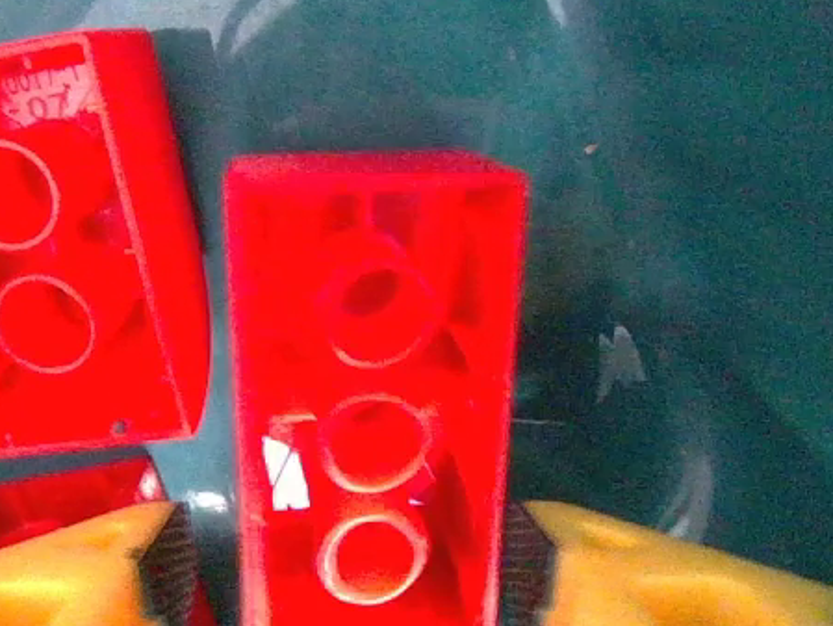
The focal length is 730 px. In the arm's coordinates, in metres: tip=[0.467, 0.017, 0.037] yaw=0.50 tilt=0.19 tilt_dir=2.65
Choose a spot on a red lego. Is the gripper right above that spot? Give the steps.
Red lego: pixel (375, 422)
Going straight down, the gripper lands at: (352, 538)
Gap right in the picture ≈ 0.003 m
Gap up in the picture ≈ 0.016 m
Picture right, in the arm's axes = (cos(yaw), sin(yaw)) = (cos(0.50), sin(0.50)) = (0.878, 0.479)
Picture up, in the arm's axes = (-sin(yaw), cos(yaw)) = (-0.479, 0.878)
Move = gap right × picture right + gap up × picture up = 0.003 × (0.878, 0.479) + 0.016 × (-0.479, 0.878) = (-0.005, 0.015) m
Goal = tip + move = (0.467, 0.017) + (-0.005, 0.015) = (0.462, 0.032) m
Distance to move = √((-0.005)² + 0.015²) = 0.016 m
Lined up (within 0.02 m)? 0.016 < 0.02, so yes
